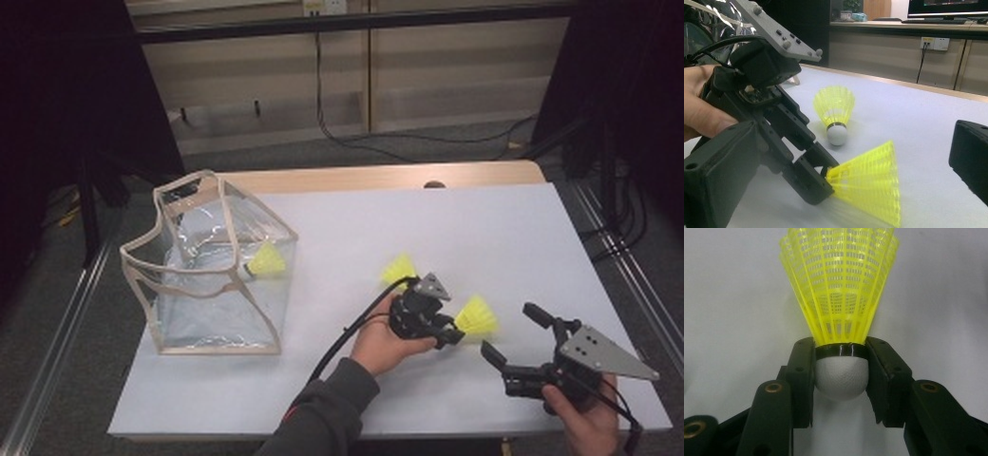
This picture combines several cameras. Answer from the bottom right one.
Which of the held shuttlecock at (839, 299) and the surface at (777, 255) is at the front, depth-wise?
The held shuttlecock at (839, 299).
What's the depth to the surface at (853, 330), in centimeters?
9.4cm.
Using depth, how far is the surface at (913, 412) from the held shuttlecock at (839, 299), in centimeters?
5.4cm.
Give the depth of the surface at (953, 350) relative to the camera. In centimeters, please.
15.9cm.
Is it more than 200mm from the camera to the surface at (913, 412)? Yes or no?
No.
